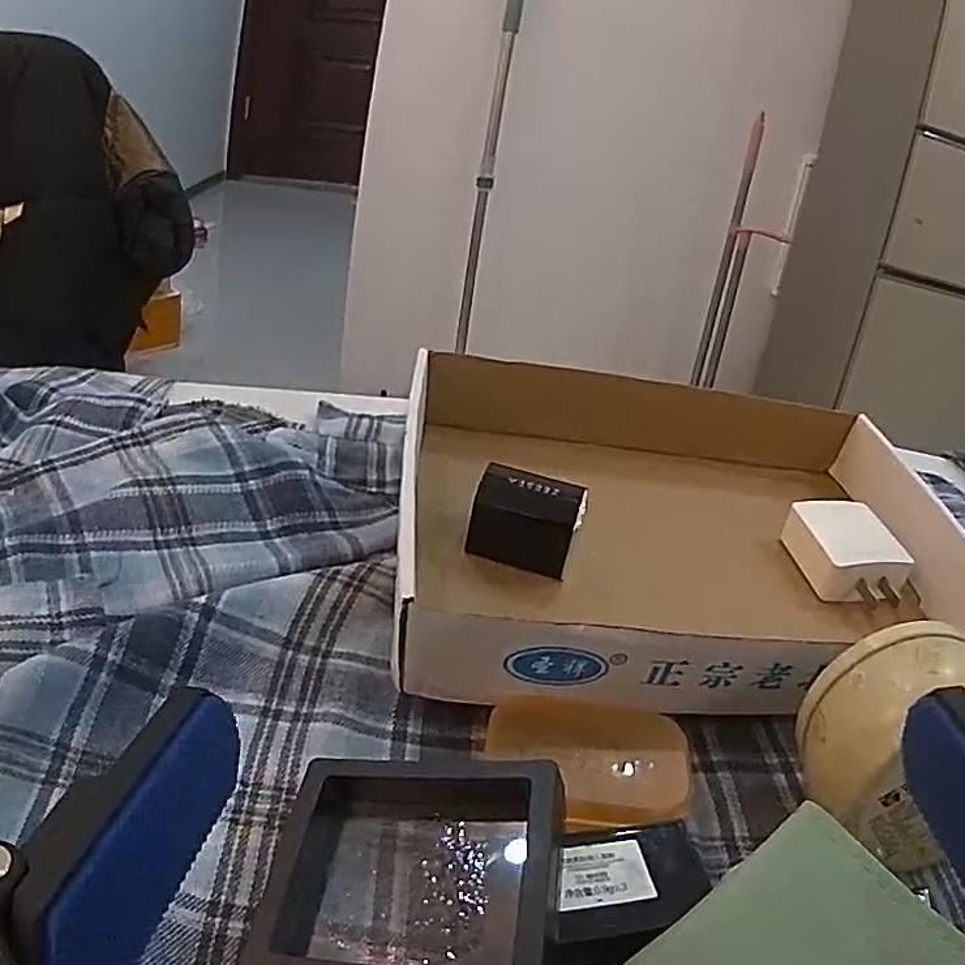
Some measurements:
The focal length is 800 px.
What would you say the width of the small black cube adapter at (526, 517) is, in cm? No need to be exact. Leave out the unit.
4
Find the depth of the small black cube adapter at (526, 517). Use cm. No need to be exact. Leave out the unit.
30
